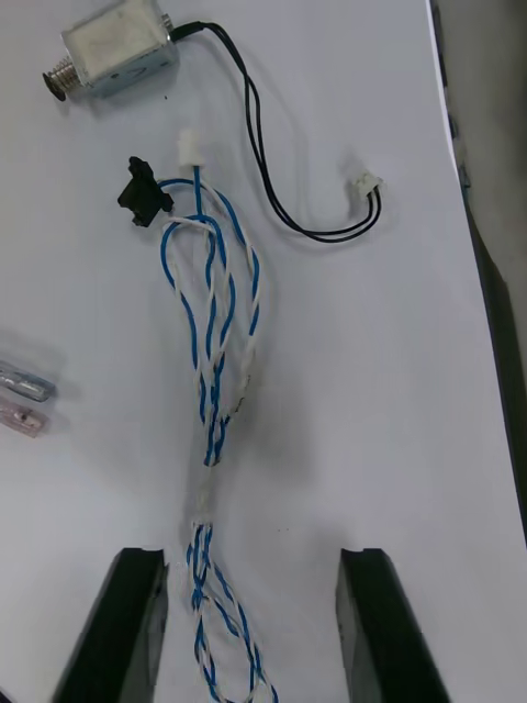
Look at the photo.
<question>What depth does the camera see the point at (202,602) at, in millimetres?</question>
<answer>That's 135 millimetres.</answer>
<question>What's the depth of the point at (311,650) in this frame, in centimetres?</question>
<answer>Its depth is about 14.0 centimetres.</answer>
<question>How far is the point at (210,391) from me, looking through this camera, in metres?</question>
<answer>Depth: 0.116 metres.</answer>
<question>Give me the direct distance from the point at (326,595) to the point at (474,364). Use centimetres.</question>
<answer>My estimate is 8.3 centimetres.</answer>
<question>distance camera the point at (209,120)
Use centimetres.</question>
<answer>The point at (209,120) sits about 9.9 centimetres away.</answer>
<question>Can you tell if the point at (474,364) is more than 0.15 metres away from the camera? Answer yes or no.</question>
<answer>no</answer>
